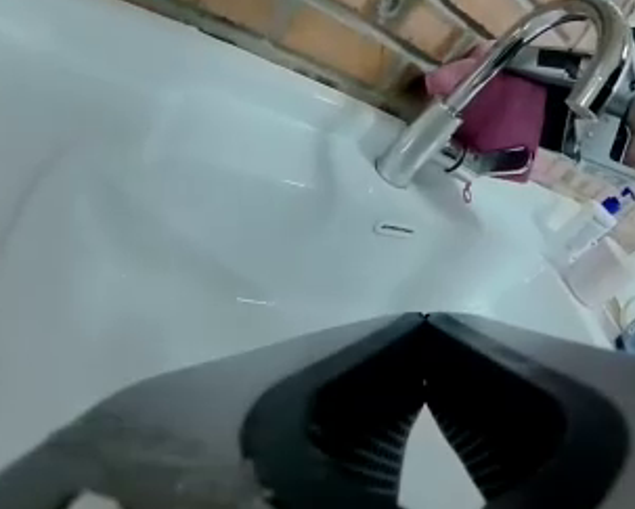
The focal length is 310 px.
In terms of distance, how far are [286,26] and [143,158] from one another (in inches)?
6.76

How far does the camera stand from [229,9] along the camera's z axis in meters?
0.233

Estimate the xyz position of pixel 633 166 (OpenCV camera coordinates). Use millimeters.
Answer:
(272, -57, 181)

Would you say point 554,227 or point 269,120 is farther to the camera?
point 554,227

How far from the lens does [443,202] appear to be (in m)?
0.372

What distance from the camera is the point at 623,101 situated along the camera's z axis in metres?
0.159

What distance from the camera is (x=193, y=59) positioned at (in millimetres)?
258

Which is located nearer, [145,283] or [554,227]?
[145,283]

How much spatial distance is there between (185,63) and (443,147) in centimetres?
26.5

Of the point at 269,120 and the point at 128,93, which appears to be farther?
the point at 269,120

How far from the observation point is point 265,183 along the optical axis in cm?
28.9

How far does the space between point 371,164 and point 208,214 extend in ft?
0.567

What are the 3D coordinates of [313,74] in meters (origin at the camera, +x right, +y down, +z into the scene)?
(-0.012, -0.181, 0.293)

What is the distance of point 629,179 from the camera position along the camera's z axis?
183mm

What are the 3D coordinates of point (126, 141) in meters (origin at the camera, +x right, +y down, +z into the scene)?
(-0.160, -0.081, 0.243)

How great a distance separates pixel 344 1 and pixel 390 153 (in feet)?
0.533

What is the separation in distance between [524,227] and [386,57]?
14.07 inches

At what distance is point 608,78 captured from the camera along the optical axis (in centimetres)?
10.6

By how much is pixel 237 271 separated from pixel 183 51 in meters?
0.207

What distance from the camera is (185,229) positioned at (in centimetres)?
28.0

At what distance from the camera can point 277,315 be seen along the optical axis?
33.9 cm
